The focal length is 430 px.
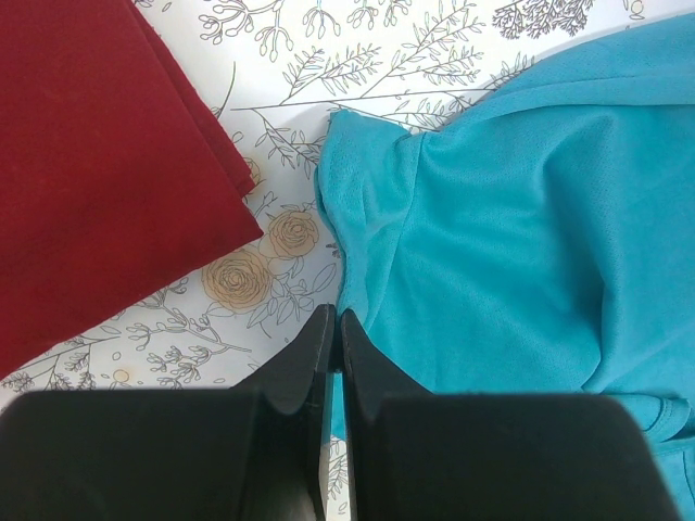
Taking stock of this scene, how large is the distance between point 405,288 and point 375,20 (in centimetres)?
13.4

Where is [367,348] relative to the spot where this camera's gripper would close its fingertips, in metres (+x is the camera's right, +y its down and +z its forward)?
(0.008, 0.002, -0.047)

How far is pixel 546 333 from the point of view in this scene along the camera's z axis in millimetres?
226

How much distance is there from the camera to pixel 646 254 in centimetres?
21.4

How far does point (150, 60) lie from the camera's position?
0.17m

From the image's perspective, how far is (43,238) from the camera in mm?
189

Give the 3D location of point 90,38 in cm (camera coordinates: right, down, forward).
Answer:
(-10.0, -9.1, 16.9)

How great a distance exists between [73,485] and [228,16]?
0.22m

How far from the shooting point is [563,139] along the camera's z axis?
0.20 meters

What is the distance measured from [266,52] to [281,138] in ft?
0.13

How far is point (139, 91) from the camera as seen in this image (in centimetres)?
17.4

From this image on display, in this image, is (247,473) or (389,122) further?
(389,122)

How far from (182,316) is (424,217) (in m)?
0.15

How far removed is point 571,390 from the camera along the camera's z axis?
0.737 ft

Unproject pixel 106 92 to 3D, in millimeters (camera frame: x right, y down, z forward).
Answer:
(-95, -71, 173)

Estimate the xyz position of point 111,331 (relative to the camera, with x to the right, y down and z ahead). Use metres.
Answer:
(-0.132, 0.039, 0.246)

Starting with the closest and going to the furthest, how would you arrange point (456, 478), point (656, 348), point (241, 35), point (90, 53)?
point (456, 478) → point (90, 53) → point (241, 35) → point (656, 348)

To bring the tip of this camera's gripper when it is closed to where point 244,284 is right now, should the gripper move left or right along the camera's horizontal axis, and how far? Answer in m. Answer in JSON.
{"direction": "left", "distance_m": 0.052}

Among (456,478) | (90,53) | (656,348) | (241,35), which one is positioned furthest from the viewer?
(656,348)

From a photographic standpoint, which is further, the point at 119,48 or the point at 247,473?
the point at 119,48

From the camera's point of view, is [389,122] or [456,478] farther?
[389,122]

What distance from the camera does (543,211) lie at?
0.717 feet

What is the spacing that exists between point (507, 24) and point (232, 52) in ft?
0.44

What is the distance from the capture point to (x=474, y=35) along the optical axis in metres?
0.20

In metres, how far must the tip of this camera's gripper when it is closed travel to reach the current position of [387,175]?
0.09

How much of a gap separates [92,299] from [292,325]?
0.10 metres

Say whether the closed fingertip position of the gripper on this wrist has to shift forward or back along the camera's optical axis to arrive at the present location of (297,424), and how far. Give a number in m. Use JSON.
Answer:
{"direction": "back", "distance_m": 0.106}
